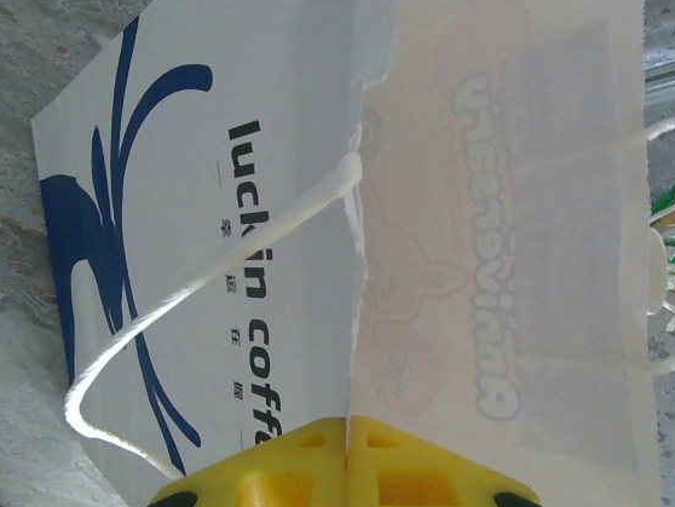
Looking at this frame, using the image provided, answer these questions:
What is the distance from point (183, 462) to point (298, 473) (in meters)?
0.126

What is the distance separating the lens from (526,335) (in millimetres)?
186

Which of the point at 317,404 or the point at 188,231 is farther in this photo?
the point at 188,231

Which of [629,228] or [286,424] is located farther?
[629,228]

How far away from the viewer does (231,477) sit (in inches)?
2.61

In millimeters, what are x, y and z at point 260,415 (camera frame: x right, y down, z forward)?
(-21, 44, 128)

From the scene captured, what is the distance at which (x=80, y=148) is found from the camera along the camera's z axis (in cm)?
23.9

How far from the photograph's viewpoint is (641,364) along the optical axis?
0.155 meters

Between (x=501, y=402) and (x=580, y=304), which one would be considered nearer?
(x=580, y=304)

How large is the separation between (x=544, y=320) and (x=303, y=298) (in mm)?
113

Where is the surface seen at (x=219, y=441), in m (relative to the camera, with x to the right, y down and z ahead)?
(-0.038, 0.060, 0.150)

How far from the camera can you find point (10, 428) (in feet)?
0.940

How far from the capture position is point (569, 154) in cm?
16.9

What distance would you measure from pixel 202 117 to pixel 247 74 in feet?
0.095

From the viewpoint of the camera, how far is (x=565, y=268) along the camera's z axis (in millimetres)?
173

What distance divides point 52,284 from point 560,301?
29.6 cm

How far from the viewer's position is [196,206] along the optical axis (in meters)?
0.155
